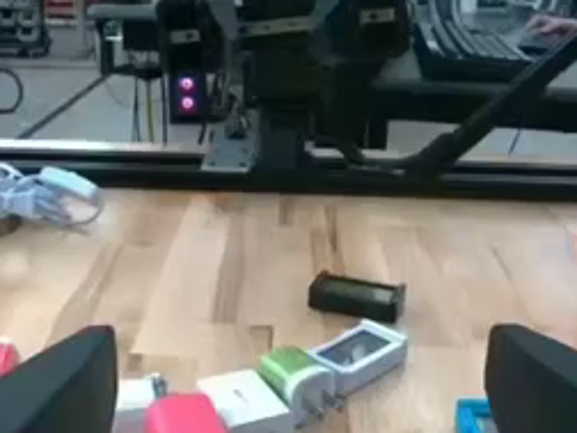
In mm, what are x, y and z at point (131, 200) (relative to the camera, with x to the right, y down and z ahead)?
(-154, -16, 717)

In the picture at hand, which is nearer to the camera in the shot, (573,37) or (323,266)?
(323,266)

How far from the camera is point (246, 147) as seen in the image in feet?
2.582

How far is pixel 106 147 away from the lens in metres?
0.814

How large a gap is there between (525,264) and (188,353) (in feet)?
0.965

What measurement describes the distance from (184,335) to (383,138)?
25.04 inches

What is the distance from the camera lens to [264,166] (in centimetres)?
74.8

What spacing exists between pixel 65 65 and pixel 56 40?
17.6 cm

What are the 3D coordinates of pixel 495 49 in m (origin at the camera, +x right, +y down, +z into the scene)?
(0.288, -0.234, 1.060)

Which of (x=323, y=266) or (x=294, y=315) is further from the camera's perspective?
(x=323, y=266)

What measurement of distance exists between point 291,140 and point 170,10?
0.707 ft

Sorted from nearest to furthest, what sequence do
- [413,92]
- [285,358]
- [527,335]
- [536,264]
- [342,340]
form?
[527,335]
[285,358]
[342,340]
[536,264]
[413,92]

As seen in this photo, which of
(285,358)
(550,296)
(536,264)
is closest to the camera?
(285,358)

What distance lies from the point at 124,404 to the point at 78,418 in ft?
0.921

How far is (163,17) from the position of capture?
57.1cm

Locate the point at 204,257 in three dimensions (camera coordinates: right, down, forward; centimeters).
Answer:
(-6.8, 3.3, 59.4)

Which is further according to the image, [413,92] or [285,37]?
[413,92]

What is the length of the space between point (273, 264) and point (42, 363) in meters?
0.501

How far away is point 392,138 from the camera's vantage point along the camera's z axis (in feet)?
3.437

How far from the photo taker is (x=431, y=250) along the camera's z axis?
62.7cm

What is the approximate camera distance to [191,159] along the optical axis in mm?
791

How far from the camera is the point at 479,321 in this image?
51.2 centimetres

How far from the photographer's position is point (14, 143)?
817 mm
